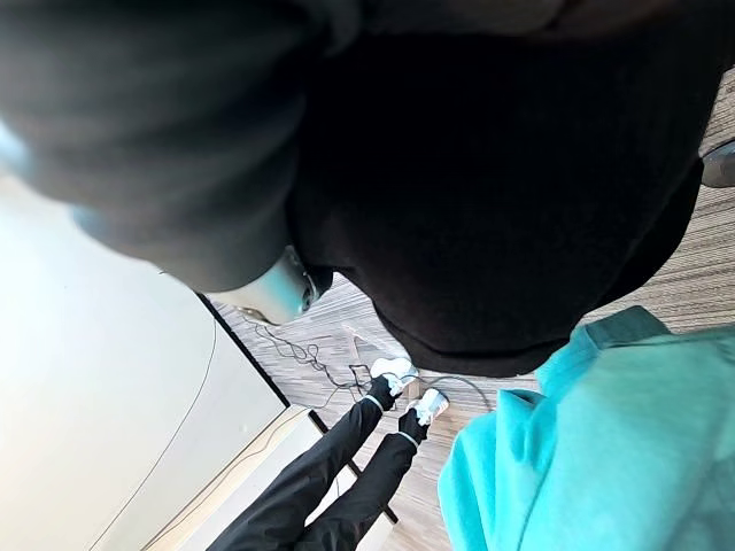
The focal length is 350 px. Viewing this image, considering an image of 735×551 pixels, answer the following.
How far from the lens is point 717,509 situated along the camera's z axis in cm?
11.5

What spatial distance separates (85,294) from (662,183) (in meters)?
2.081

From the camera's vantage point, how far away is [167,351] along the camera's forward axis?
6.082 ft

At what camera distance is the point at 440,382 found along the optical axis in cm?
135.7

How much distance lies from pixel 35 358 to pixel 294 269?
79.69 inches

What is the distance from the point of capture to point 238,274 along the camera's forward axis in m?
0.085

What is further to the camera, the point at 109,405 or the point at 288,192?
the point at 109,405

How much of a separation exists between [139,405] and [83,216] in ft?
6.854

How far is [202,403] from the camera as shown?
1.965 meters

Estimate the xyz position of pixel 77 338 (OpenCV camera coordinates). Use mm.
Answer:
(-1312, 229, 1617)

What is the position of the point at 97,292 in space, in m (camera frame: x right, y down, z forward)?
(-1.266, 0.015, 1.679)

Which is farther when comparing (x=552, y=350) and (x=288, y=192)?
(x=552, y=350)

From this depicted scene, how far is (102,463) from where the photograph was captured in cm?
165.3

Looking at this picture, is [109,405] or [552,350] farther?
[109,405]

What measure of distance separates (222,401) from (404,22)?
7.330 ft

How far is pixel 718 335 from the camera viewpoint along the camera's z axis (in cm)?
15.6

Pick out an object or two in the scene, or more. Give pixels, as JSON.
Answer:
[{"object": "black cloth", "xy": [494, 207]}]

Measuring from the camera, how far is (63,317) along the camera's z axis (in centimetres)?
159.1
